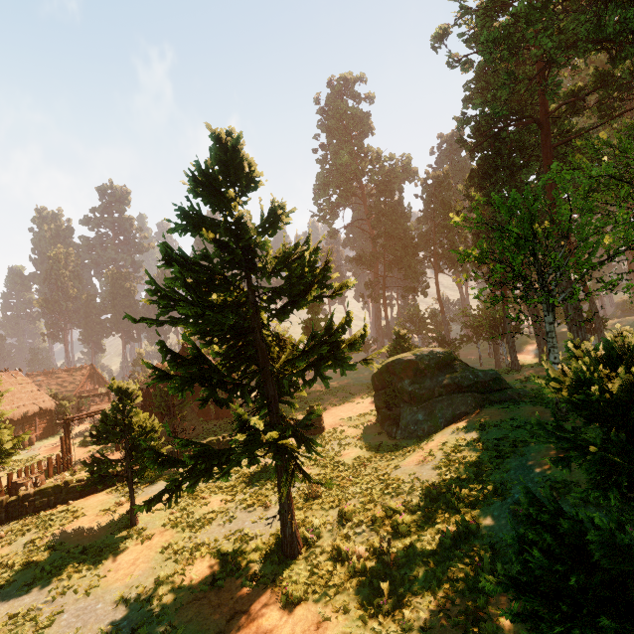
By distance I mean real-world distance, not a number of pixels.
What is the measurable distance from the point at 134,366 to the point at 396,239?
186 ft

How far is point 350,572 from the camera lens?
374 inches

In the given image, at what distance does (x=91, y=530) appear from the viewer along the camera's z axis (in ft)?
45.0

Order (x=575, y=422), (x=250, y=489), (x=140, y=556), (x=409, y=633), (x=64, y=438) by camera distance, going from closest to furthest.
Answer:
1. (x=409, y=633)
2. (x=140, y=556)
3. (x=575, y=422)
4. (x=250, y=489)
5. (x=64, y=438)

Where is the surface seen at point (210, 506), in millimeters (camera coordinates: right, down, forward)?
(-4835, 8560, 14394)

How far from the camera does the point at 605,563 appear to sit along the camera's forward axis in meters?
2.45

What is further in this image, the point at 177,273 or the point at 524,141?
the point at 524,141

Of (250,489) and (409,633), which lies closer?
(409,633)

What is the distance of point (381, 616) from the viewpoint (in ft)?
26.0

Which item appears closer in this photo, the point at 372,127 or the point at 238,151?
the point at 238,151

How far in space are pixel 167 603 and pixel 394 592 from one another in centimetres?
673

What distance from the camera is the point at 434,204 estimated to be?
49.3 m

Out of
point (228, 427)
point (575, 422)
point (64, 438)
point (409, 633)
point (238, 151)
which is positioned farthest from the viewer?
point (228, 427)

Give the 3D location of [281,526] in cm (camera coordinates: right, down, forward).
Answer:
(-120, 711, 1082)

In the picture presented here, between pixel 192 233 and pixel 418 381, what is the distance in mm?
15054

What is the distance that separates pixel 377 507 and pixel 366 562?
247 cm

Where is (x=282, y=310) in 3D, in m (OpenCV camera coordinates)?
(-1.07, -0.21, 9.94)

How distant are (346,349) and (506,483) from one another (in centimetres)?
739

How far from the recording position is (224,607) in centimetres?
919

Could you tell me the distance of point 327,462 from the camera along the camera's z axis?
17738 mm

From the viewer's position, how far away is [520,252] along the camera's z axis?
1059 cm

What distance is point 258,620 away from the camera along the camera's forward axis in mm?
8652

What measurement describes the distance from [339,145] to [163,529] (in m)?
63.3
